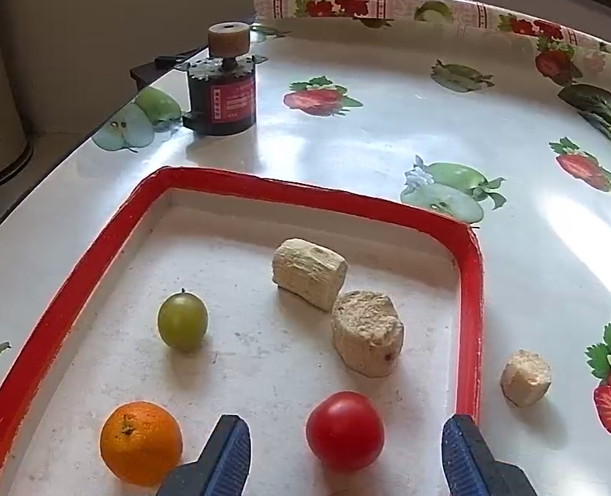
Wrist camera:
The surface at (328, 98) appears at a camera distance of 42.6 cm.
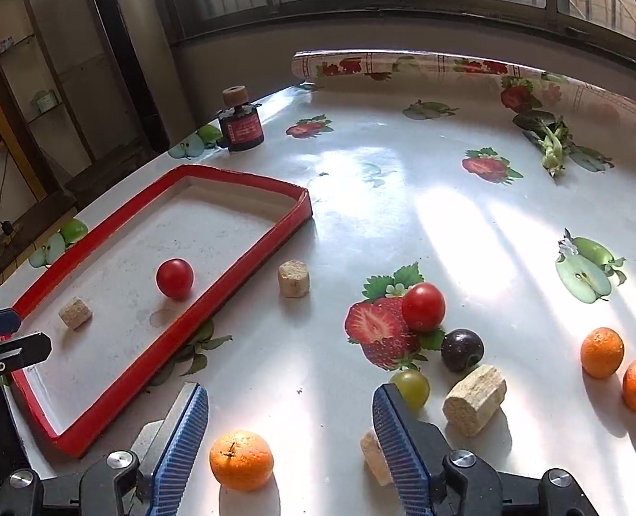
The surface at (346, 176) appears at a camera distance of 39.2 cm.
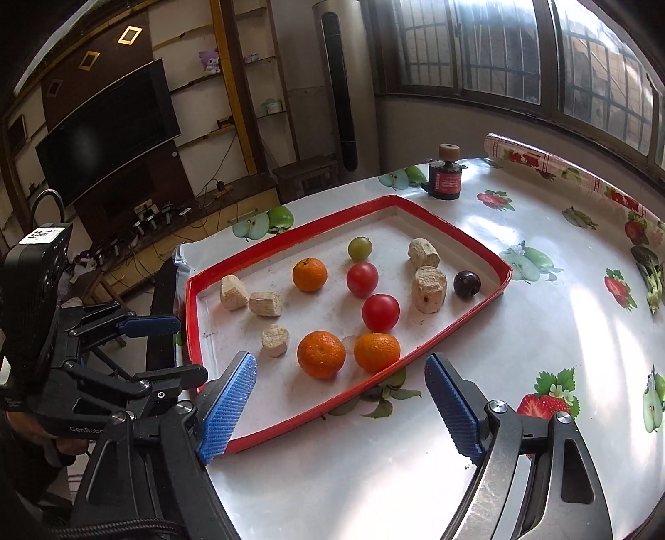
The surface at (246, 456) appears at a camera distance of 15.1 cm.
